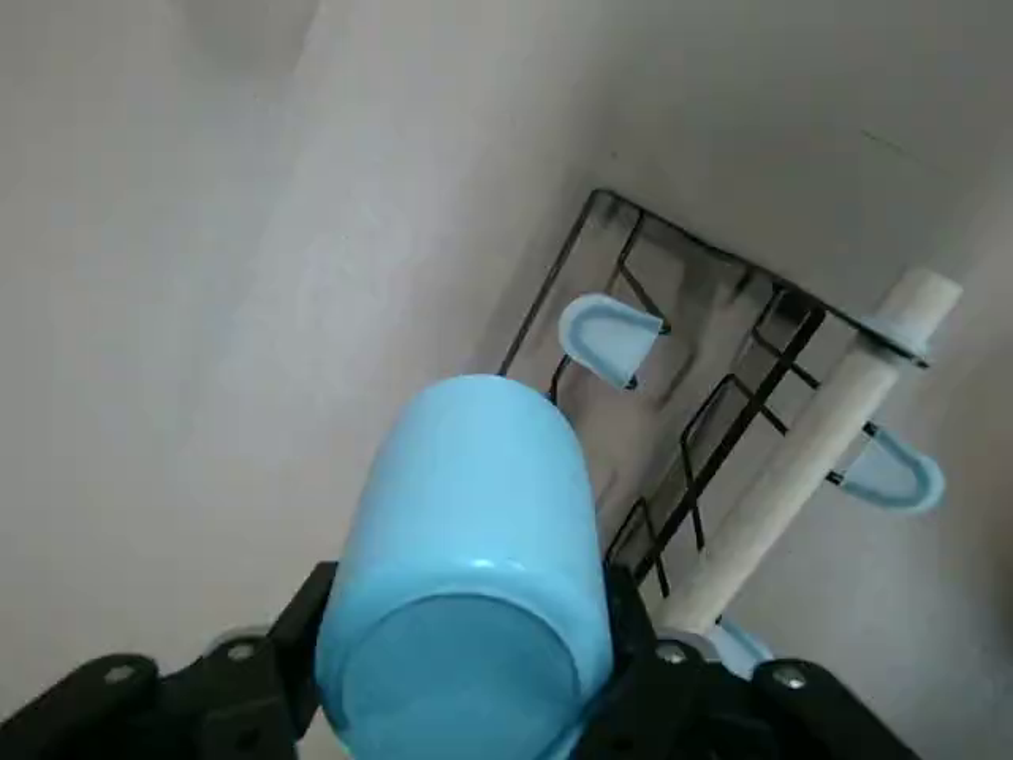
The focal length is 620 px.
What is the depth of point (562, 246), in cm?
31.0
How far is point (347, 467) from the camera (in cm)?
35.1
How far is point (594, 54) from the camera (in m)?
0.283
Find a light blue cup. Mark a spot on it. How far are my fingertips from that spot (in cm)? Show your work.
Where the fingertips would meet: at (476, 588), depth ≈ 15.6 cm
Light blue cup: at (466, 648), depth ≈ 10.9 cm
Ahead = object depth - fingertip depth = 10.9 - 15.6 = -4.7 cm
Right of the fingertips ≈ 0.1 cm
Down from the fingertips ≈ -0.4 cm
Total distance = sqrt(ahead^2 + right^2 + down^2) = sqrt((-4.7)^2 + 0.1^2 + (-0.4)^2) = 4.7 cm
